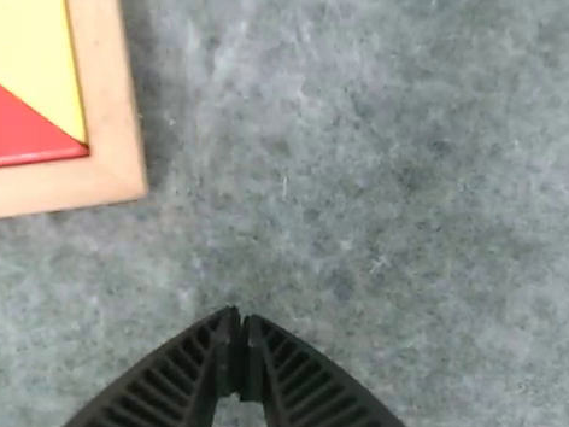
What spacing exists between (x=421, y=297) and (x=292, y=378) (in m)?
0.049

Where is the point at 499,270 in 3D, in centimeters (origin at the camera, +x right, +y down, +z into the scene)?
(5.6, 1.5, 14.1)

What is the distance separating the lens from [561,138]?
0.469ft

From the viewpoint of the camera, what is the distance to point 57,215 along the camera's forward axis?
12.3 centimetres

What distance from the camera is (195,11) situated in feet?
0.420

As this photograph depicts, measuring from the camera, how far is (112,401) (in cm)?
9.2

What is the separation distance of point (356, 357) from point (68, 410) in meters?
0.070

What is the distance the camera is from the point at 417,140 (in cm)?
13.7

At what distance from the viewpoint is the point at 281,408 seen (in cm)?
9.6

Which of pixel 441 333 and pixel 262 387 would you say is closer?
pixel 262 387

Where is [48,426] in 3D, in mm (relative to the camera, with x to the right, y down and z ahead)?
(-55, 49, 124)

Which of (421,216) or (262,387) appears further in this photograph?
(421,216)

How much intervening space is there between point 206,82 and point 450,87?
60 mm

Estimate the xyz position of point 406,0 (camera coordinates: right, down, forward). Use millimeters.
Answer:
(30, -52, 136)

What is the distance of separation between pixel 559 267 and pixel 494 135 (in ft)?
0.128

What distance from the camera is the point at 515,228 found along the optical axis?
0.141 meters

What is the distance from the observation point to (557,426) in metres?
0.144

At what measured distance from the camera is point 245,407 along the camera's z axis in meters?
0.131

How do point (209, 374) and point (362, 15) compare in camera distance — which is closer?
point (209, 374)

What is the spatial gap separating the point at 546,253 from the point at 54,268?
12.2 centimetres

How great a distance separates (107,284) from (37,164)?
3.1 cm
